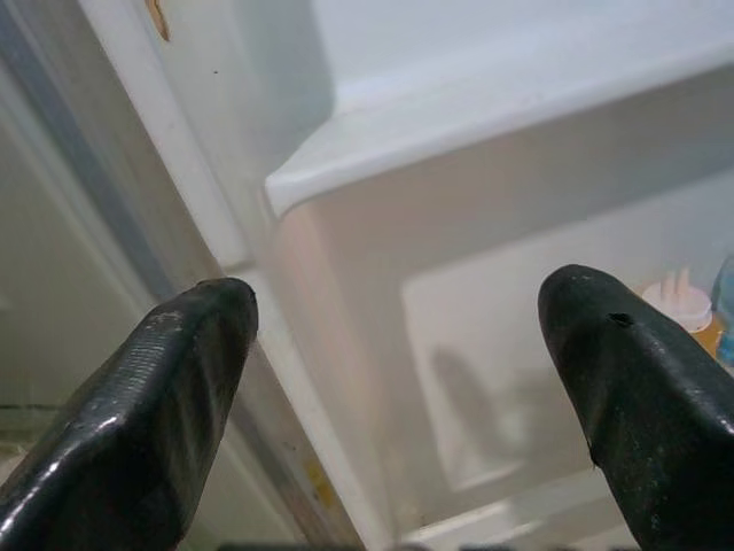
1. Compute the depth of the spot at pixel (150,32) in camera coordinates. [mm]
106
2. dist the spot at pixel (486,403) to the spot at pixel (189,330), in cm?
30.8
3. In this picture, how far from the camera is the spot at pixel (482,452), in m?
0.372
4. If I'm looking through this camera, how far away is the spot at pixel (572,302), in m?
0.087
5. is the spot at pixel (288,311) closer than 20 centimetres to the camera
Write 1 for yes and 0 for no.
1
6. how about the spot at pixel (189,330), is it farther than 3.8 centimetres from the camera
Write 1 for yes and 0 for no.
1
